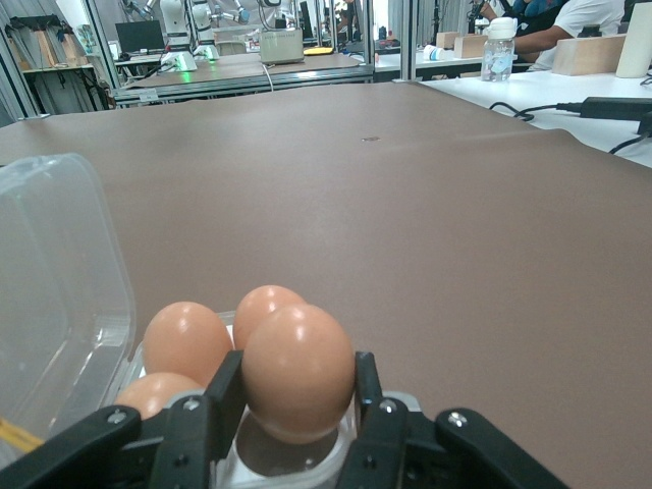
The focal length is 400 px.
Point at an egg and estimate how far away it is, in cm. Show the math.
Location: (297, 357)
Edge pixels: (297, 305), (297, 443)
Span in the image = 443 - 305 = 138 px
Physical span: about 4.8 cm
Depth = focal length * physical span / span in the image = 400 * 4.8 / 138 = 13.9 cm
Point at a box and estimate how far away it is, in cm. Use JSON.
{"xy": [66, 295], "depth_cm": 15.7}
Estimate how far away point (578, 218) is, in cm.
36.8
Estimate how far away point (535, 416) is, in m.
0.190
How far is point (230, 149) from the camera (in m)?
0.672
